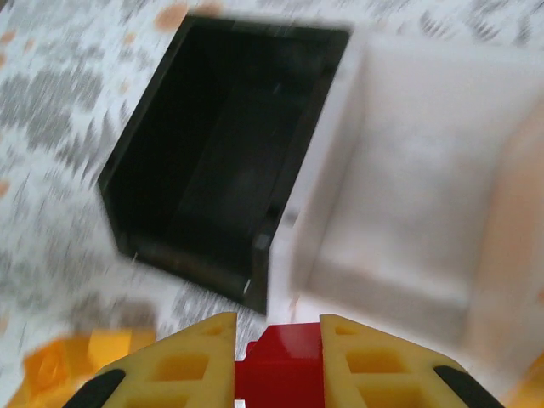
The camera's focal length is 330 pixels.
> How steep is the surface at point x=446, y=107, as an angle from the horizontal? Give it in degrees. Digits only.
89
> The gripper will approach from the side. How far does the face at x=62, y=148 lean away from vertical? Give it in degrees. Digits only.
90
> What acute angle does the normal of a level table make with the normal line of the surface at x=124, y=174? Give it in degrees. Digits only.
87
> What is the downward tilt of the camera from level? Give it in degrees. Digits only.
67
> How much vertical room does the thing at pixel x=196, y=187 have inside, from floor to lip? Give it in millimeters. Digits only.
76
